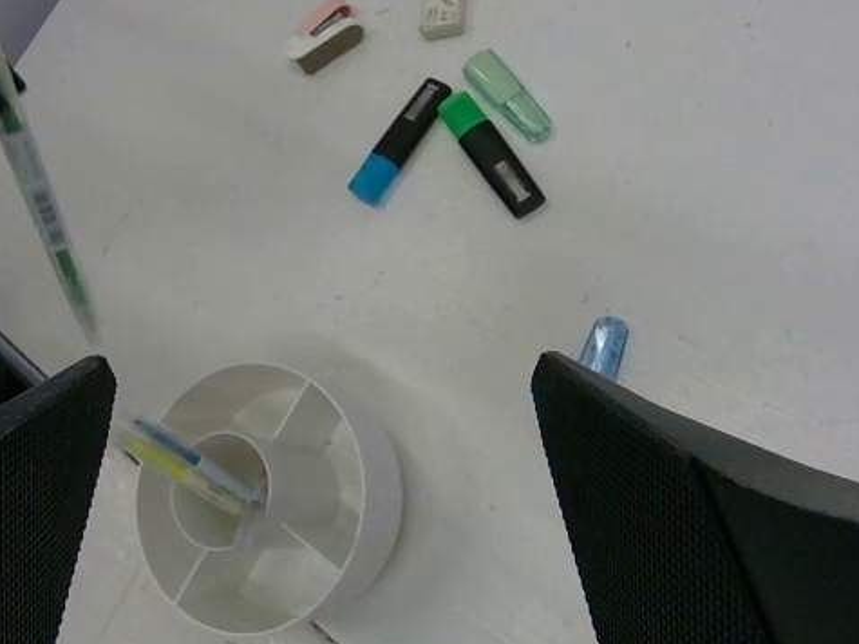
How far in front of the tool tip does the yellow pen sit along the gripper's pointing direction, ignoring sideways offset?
7.9 cm
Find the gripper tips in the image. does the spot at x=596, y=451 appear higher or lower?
lower
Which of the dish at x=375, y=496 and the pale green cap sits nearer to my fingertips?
the dish
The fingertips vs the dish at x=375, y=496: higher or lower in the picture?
higher
